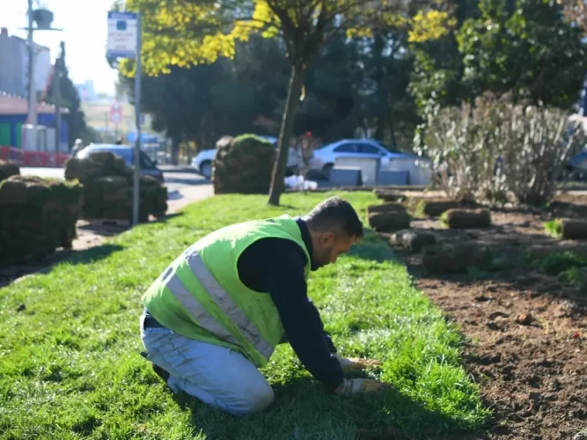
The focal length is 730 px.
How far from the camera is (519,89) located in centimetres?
1818

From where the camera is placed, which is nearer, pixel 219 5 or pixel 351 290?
pixel 351 290

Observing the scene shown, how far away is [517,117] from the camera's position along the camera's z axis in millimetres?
11464

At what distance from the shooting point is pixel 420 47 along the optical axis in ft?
111

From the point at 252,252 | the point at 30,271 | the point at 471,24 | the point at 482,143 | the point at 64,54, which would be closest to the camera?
the point at 252,252

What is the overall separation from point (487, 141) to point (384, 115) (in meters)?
26.9

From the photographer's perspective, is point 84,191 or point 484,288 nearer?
point 484,288

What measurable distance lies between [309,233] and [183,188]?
2037 centimetres

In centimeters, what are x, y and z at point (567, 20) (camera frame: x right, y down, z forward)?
(696, -507, 1848)

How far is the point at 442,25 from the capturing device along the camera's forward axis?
1459 centimetres

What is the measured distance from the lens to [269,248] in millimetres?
3404

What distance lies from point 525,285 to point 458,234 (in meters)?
3.12

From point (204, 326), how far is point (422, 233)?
4.87m

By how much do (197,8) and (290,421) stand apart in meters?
10.7

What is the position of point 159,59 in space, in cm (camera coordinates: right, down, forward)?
(-254, -305, 1390)

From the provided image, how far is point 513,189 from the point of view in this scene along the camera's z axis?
39.0 ft

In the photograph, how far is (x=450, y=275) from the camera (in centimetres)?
676

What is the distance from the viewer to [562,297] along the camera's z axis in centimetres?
561

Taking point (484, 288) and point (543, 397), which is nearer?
point (543, 397)

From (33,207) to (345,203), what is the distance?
5.90 m

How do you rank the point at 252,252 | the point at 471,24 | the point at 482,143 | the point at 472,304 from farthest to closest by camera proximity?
the point at 471,24 → the point at 482,143 → the point at 472,304 → the point at 252,252

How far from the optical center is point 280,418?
3.41 meters

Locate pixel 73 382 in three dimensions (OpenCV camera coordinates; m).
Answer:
(-1.20, 0.88, 3.99)
